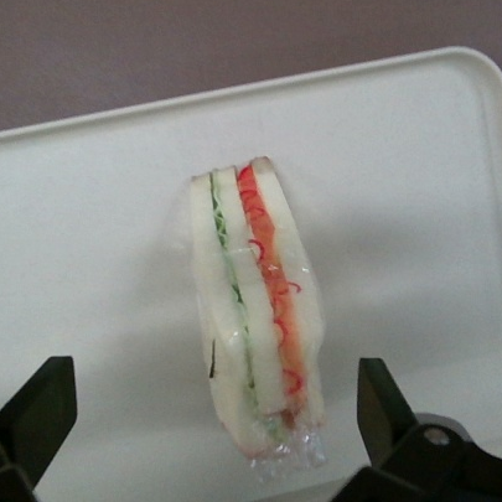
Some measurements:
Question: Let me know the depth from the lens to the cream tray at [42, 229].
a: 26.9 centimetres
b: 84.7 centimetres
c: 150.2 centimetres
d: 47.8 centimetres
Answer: a

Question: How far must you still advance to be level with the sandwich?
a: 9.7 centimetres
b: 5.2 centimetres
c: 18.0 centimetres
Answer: b

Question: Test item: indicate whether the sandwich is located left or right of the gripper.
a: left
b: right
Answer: b

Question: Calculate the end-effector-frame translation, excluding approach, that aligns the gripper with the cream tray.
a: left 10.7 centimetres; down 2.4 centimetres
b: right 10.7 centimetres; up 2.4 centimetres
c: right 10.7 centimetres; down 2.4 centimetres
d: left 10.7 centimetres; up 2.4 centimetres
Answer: d

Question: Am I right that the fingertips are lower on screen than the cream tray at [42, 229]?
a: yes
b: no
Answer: a

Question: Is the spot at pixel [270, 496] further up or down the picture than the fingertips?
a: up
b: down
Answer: b

